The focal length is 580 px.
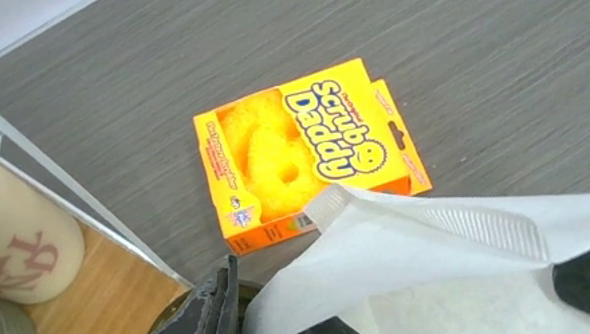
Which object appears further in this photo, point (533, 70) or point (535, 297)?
point (533, 70)

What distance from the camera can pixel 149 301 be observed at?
1.357 ft

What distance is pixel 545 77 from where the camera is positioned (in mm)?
455

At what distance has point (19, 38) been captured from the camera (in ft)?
1.845

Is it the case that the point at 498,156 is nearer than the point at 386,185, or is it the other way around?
the point at 386,185

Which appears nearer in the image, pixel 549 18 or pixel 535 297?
pixel 535 297

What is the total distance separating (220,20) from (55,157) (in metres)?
0.189

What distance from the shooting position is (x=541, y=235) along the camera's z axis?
0.480ft

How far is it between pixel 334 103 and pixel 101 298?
224mm

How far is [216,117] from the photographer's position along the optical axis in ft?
1.430

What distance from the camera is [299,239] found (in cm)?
42.9

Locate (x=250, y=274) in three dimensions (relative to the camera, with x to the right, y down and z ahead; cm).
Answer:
(-3.4, 8.0, 42.3)

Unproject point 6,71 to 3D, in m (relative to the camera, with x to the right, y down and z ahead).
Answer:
(-0.275, -0.090, 0.545)

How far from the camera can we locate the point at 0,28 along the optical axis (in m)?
0.556

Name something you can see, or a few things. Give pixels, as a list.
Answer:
- filter (452, 276)

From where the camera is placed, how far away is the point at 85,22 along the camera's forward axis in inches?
21.85

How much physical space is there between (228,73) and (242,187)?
135 millimetres

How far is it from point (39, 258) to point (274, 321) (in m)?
0.318
